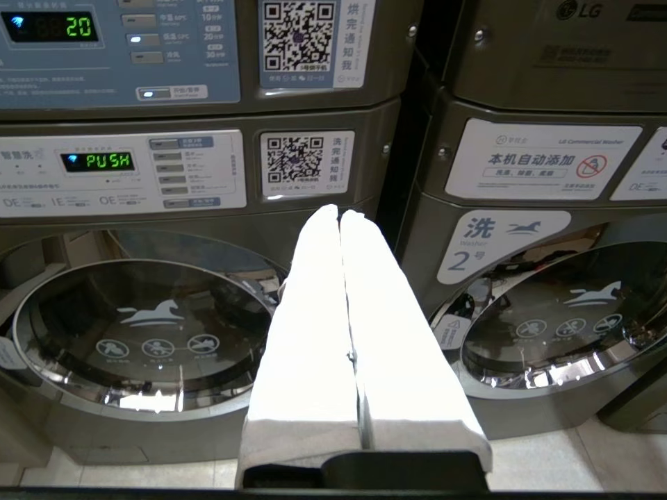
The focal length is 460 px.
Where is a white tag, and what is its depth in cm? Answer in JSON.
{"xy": [520, 160], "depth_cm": 51.7}
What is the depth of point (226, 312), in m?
0.71
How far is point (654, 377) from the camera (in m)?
1.06
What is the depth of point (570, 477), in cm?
116.9
